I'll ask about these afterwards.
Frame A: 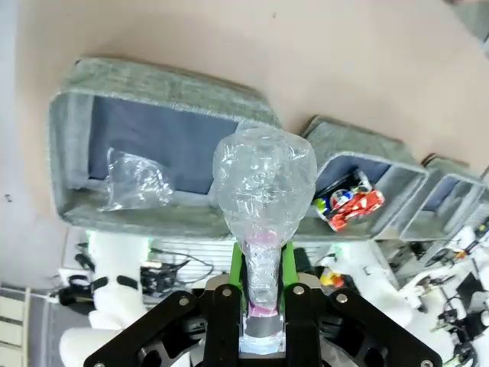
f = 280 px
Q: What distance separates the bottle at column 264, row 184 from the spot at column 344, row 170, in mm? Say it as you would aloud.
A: Four hundred thirty-five millimetres.
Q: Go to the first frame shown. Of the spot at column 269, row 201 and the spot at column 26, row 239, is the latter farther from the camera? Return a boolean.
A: True
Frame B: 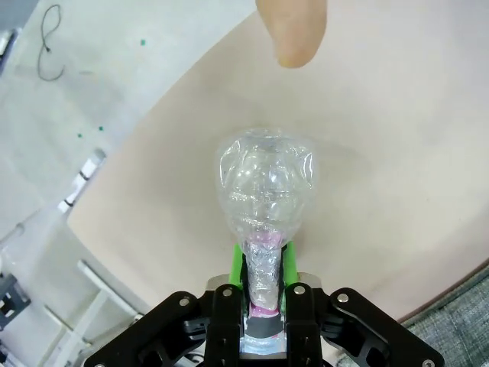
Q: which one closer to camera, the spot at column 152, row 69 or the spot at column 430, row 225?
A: The spot at column 430, row 225.
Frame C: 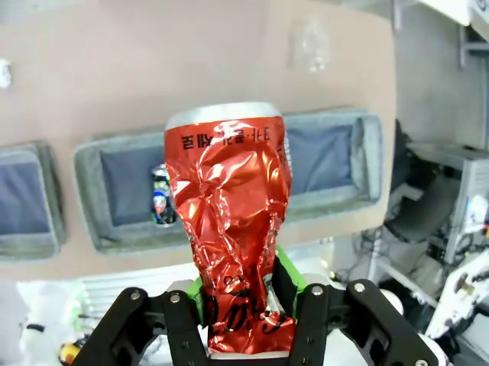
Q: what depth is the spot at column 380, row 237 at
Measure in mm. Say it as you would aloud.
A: Two thousand six millimetres.
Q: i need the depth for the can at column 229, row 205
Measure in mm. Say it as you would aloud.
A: One hundred three millimetres.
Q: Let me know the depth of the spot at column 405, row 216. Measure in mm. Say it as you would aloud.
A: One thousand one hundred sixty-nine millimetres.
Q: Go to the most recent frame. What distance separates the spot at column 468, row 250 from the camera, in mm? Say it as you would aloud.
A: One thousand three hundred eleven millimetres.
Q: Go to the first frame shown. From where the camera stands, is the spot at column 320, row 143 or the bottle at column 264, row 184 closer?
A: The bottle at column 264, row 184.
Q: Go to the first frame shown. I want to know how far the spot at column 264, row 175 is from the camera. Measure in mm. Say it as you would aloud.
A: One hundred sixteen millimetres.
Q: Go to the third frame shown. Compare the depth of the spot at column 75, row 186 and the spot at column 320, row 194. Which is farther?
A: The spot at column 320, row 194.
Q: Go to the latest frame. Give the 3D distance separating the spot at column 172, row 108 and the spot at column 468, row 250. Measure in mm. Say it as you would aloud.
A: One thousand eight hundred thirty-eight millimetres.
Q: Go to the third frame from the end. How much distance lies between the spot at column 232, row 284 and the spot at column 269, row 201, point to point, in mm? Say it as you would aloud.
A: Thirty-nine millimetres.
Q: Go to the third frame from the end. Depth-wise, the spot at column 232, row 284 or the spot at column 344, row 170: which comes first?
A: The spot at column 232, row 284.
